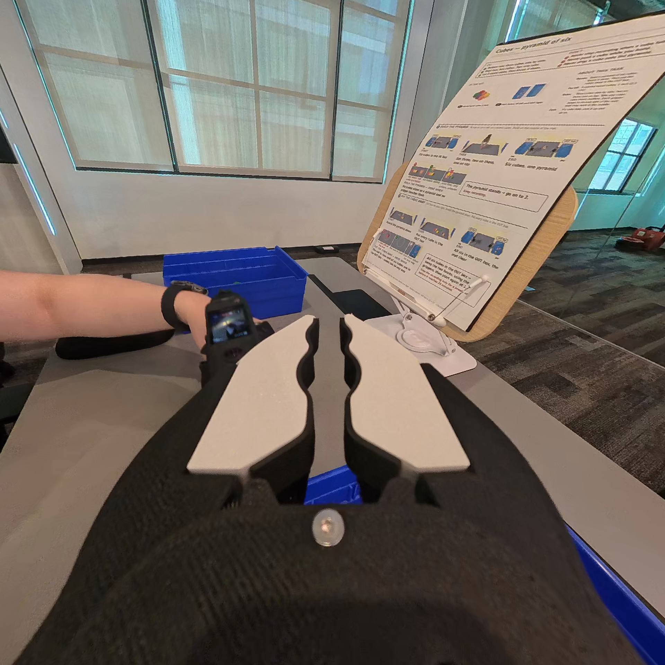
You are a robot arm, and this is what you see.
How big is the depth gap between the wooden stand at (x=532, y=273) and point (x=279, y=436)?
=> 28.2 centimetres
Find the distance between point (x=182, y=19) and the camera.
=> 205.3 centimetres
the depth at point (x=297, y=75)?
=> 253.2 centimetres
Depth estimate for point (x=238, y=182), please.
=> 271.4 centimetres
Tell me the distance from the viewpoint to point (x=18, y=659).
=> 4.0 centimetres
Which of point (x=410, y=366) and point (x=594, y=561) is at the front, depth-wise?
=> Point (x=410, y=366)
